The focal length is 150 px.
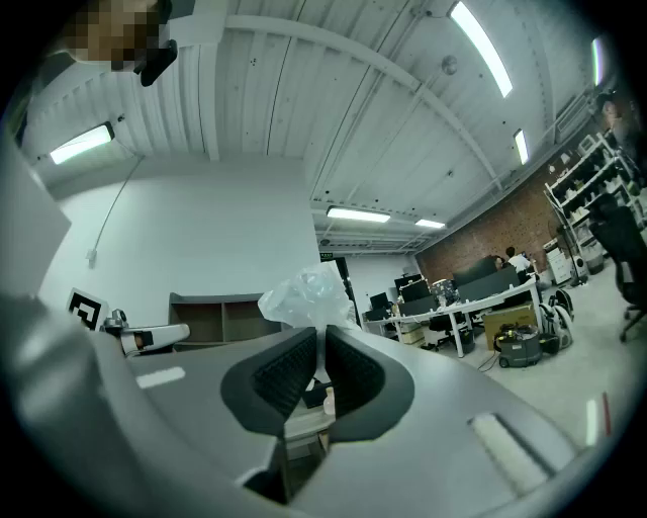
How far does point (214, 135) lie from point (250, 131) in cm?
37.9

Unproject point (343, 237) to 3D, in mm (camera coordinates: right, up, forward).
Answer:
(423, 425, 3498)

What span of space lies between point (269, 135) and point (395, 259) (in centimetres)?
480.1

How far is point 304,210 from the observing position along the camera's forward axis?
134.5 cm

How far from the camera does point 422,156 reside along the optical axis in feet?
6.080

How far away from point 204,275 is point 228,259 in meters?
0.191

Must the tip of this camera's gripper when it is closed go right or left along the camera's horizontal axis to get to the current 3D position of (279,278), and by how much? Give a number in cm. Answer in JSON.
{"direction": "left", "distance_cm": 30.1}

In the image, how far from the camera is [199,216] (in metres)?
0.966

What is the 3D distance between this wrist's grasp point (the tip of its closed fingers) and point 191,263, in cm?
112.9

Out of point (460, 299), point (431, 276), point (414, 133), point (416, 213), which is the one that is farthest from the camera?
point (431, 276)

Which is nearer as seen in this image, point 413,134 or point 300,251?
point 300,251

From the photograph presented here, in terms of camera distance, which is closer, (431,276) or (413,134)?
(413,134)

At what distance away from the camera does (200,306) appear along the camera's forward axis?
27.33 inches

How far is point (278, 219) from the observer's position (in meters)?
1.207

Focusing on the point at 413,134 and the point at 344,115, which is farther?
the point at 413,134

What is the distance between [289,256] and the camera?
3.619 feet

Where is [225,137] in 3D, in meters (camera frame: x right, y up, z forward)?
(-1.043, 1.249, 1.199)

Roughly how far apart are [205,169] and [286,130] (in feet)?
3.023

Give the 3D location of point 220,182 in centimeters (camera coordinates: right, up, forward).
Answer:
(-94.5, 66.3, 115.3)

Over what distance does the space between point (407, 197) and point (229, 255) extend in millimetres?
3147

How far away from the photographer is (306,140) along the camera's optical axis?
148.4 centimetres

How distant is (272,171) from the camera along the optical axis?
143.0 centimetres

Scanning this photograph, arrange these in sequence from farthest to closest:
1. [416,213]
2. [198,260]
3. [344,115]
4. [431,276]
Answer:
[431,276], [416,213], [344,115], [198,260]

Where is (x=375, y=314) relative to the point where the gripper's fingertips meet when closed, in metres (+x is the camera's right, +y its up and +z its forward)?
(1.136, -1.254, 3.086)

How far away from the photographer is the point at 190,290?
2.479 feet

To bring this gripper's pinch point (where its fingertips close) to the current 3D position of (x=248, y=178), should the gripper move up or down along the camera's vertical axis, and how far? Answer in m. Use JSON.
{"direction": "up", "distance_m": 0.788}

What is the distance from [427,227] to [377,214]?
2681 mm
